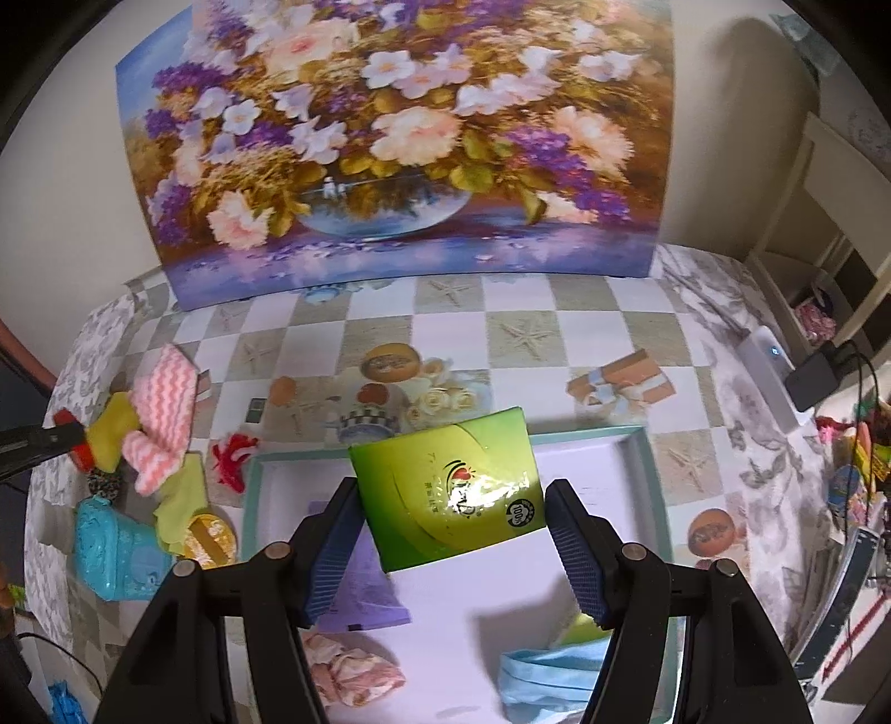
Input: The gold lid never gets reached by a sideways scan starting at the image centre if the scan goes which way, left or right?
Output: Right.
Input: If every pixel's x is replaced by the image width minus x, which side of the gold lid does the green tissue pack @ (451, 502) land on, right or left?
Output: Left.
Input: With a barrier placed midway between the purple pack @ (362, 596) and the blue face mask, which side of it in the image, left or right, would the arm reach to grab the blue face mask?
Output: Right.
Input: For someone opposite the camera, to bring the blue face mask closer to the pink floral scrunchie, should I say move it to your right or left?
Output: Right.
